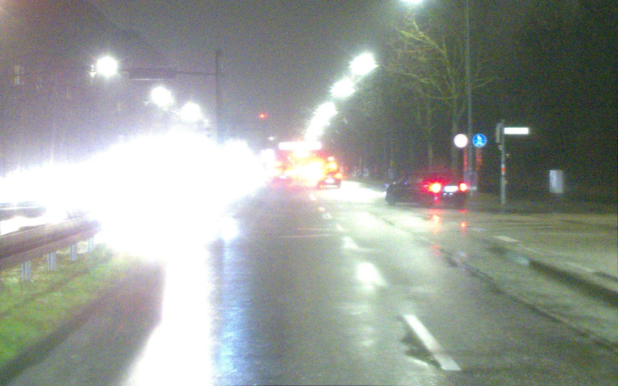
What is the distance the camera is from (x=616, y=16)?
229 feet

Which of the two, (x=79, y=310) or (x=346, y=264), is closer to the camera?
(x=79, y=310)

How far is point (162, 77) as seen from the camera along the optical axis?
45.6m

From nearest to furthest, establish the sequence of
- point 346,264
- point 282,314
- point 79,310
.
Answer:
1. point 79,310
2. point 282,314
3. point 346,264

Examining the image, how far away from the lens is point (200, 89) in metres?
41.9

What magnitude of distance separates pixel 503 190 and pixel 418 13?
11.7 m

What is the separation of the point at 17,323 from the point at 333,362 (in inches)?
109

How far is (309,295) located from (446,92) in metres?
40.5

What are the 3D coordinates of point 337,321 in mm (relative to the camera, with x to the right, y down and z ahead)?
(317, 1344, 11291)

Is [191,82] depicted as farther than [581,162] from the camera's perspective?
No

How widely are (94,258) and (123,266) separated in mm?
796

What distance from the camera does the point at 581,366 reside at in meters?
8.73

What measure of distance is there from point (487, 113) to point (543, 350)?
43.9m

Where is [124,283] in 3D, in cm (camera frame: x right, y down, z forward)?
(-220, 113, 1328)

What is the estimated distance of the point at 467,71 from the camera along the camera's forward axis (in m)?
57.8

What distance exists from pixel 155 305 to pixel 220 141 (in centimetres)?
2996

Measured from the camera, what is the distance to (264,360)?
29.5ft

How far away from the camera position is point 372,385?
794 cm

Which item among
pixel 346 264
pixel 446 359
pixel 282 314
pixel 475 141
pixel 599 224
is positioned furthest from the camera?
pixel 475 141

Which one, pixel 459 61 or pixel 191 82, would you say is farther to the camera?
pixel 459 61

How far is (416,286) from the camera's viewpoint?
1447 cm

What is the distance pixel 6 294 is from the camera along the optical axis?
35.8 ft

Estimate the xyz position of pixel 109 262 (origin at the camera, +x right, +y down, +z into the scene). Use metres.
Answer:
(-2.69, 0.99, 15.05)
